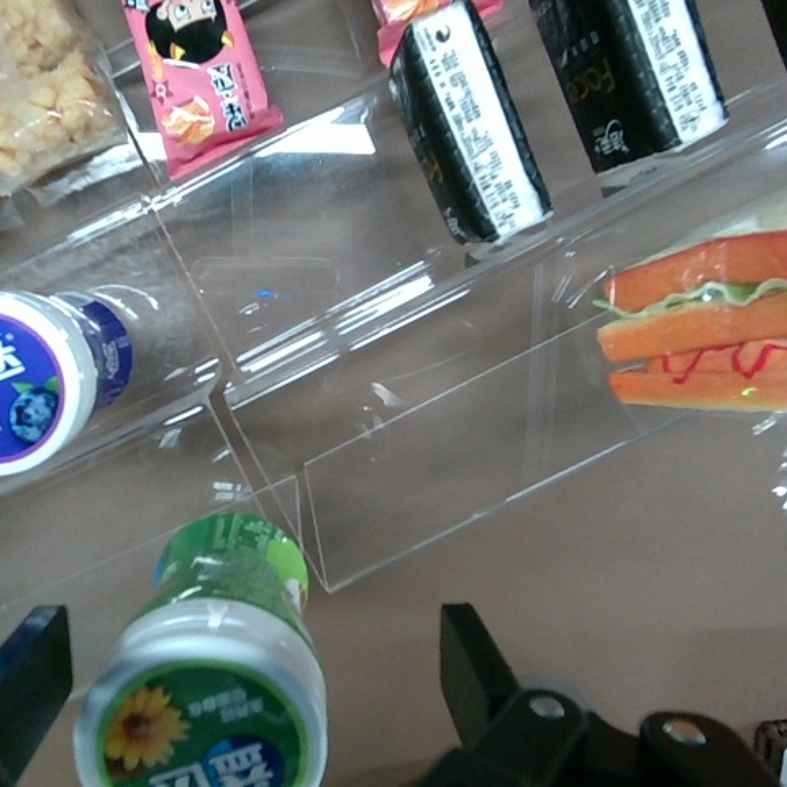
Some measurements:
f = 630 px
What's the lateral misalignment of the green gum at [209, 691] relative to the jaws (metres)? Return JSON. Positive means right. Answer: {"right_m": -0.009}
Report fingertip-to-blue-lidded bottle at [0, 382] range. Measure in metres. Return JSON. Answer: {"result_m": 0.100}
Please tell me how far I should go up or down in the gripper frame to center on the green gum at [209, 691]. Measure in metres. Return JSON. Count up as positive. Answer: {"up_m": -0.006}
